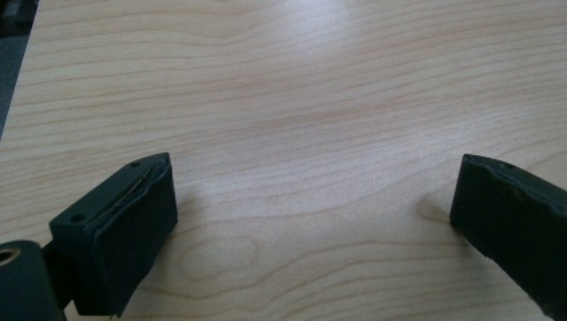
[request] Tell me the distance from the viewpoint to the spot at pixel (334, 211).
a: 6.6 cm
b: 9.9 cm
[reply] b
[request] Estimate the camera's range to the spot at pixel (108, 143).
a: 11.0 cm
b: 52.2 cm
c: 24.0 cm
d: 113.6 cm
[reply] a
[request] For this image, determine the depth of the spot at pixel (201, 273).
a: 5.6 cm
b: 9.1 cm
[reply] b
[request] Kindly provide the distance between the spot at pixel (104, 15) and the spot at pixel (108, 143).
a: 14.3 cm
b: 28.2 cm
c: 7.3 cm
d: 55.4 cm
[reply] c
[request] What's the camera depth reading for the spot at pixel (310, 64)?
a: 3.7 cm
b: 6.8 cm
c: 12.6 cm
[reply] c
